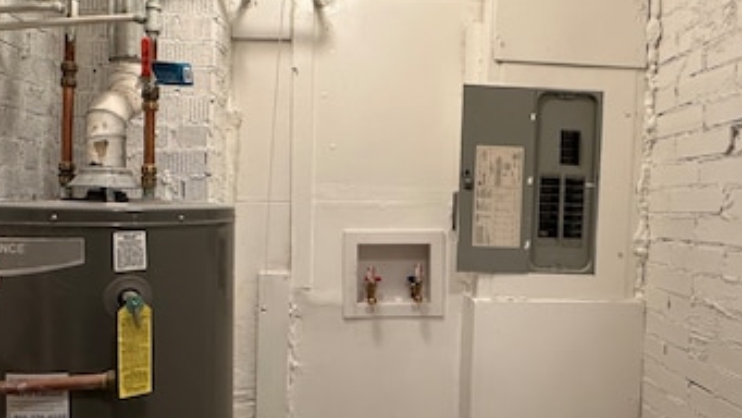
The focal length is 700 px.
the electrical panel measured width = 0.34m
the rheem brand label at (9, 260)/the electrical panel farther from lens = the electrical panel
